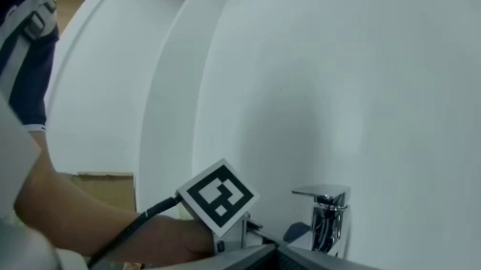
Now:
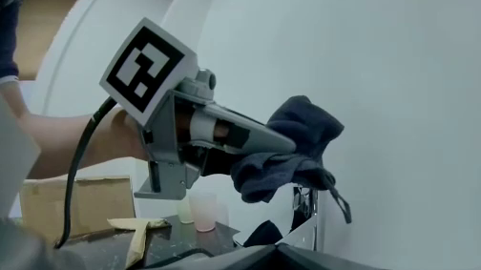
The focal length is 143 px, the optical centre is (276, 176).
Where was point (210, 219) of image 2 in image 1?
hidden
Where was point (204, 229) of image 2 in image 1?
hidden
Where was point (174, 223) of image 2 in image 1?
hidden
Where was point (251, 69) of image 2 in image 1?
[267, 72]
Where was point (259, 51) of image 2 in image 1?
[276, 53]
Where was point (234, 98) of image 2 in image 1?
[247, 102]
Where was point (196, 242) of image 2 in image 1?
hidden
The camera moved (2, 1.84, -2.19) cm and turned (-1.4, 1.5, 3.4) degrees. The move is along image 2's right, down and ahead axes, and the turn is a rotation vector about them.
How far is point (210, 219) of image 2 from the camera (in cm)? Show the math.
Same point in image 1: hidden, so can't triangulate
Depth ≈ 35.8 cm
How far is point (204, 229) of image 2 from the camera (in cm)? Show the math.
Same point in image 1: hidden, so can't triangulate
Depth ≈ 35.5 cm
